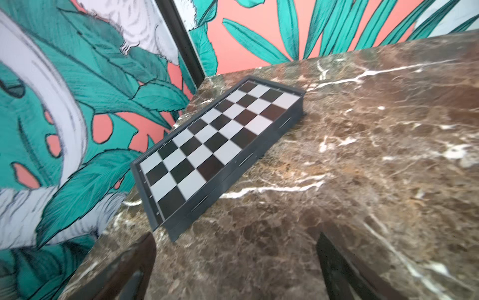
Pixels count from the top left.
How much more forward travel do the fingers need to be level with the folded chessboard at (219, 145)?
13.7 centimeters
can u tell if the folded chessboard is left or right of gripper
left
